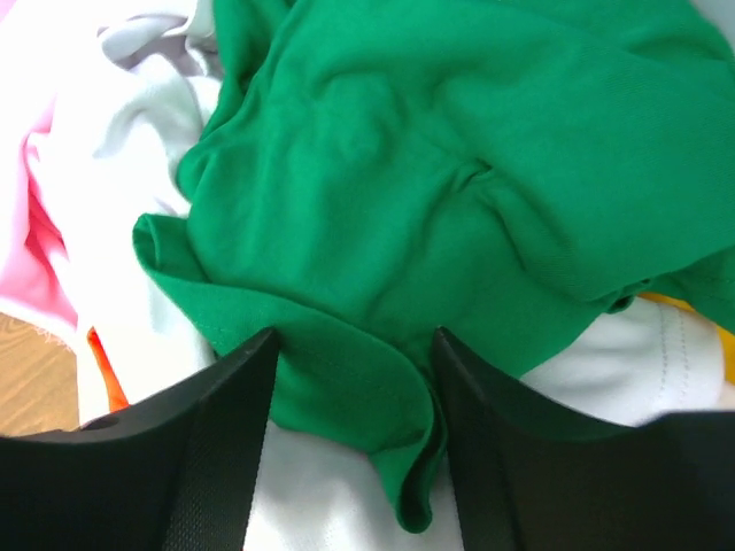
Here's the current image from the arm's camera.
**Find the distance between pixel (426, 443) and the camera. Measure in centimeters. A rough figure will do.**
12 centimeters

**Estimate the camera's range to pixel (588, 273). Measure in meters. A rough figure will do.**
0.12 meters

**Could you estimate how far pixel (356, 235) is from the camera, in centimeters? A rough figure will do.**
15 centimeters

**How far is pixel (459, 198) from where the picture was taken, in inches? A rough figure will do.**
6 inches

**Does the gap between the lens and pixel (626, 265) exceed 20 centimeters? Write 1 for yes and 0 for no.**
0

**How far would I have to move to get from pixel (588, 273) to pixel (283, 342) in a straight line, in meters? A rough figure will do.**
0.09 meters

